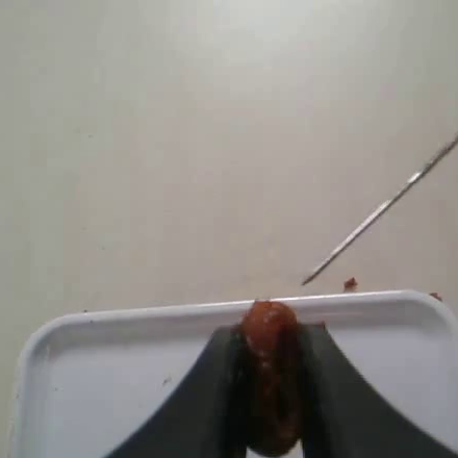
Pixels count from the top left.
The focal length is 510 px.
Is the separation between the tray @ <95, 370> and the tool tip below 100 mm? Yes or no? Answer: No
